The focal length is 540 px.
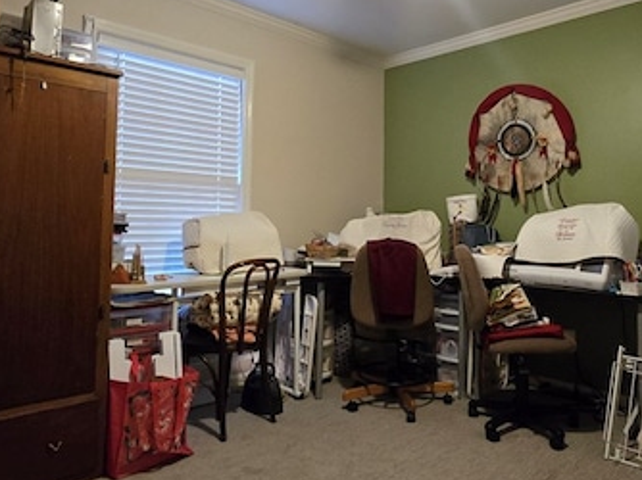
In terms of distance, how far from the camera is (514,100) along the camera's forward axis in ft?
12.6

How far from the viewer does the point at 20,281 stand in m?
2.34

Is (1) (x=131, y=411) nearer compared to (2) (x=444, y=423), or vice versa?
(1) (x=131, y=411)

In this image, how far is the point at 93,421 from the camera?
2512mm

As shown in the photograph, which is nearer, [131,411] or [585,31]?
[131,411]

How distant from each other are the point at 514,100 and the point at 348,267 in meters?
1.75

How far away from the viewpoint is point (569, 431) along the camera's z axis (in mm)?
2853

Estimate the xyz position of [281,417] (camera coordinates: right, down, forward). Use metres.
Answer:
(-0.20, 1.00, 3.21)

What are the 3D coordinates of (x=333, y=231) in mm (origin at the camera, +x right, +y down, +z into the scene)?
(126, -87, 4536)

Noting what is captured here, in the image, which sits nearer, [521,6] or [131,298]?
[131,298]

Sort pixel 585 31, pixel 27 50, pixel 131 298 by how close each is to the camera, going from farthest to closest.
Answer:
pixel 585 31 → pixel 131 298 → pixel 27 50

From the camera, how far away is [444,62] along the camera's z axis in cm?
437

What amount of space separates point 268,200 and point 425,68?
1808mm

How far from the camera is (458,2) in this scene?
11.6ft

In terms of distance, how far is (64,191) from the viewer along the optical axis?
2428 mm

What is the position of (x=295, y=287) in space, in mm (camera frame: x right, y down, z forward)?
(-150, 294, 3612)

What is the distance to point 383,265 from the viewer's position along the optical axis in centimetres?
322

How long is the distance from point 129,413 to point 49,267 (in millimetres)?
730

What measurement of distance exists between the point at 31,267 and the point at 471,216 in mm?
2818

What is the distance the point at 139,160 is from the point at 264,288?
1.19 metres

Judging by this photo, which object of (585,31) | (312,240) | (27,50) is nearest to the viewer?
(27,50)

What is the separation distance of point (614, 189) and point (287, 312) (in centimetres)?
232

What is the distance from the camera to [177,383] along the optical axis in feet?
8.71
